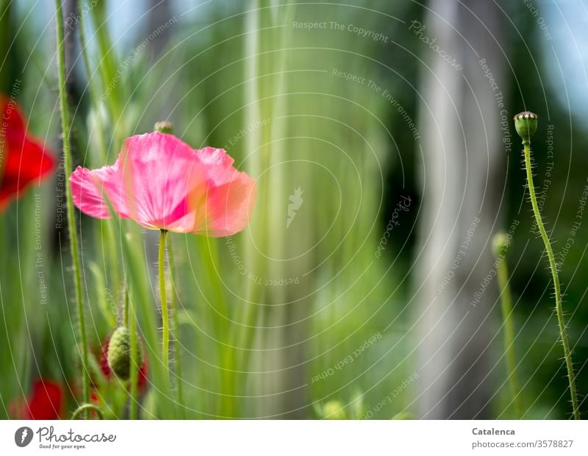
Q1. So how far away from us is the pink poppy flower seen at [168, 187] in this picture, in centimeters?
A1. 31.5 centimeters

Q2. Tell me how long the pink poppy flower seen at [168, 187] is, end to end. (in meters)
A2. 0.071 meters

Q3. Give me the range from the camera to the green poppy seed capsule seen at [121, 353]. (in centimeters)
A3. 32.8 centimeters

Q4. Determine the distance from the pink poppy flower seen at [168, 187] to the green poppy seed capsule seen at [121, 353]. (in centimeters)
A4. 6.8 centimeters

